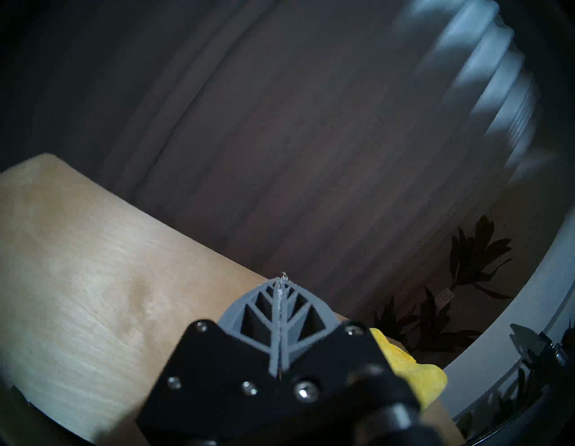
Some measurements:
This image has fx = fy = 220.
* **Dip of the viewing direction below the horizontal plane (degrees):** 12°
